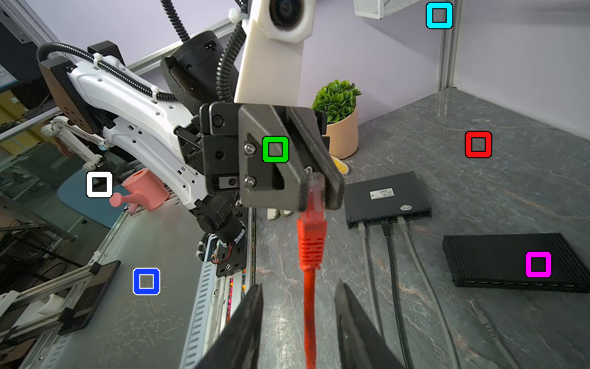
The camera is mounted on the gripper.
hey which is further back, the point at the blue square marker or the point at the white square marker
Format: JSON {"estimate": "point at the white square marker"}
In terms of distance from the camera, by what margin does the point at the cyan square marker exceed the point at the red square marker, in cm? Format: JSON {"estimate_cm": 13.5}
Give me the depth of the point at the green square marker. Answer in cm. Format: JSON {"estimate_cm": 10.8}
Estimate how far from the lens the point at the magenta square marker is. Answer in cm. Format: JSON {"estimate_cm": 27.6}
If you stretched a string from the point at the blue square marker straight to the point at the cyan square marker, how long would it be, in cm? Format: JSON {"estimate_cm": 107.5}
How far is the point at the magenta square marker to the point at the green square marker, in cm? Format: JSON {"estimate_cm": 39.2}
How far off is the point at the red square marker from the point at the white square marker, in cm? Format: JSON {"estimate_cm": 149.0}
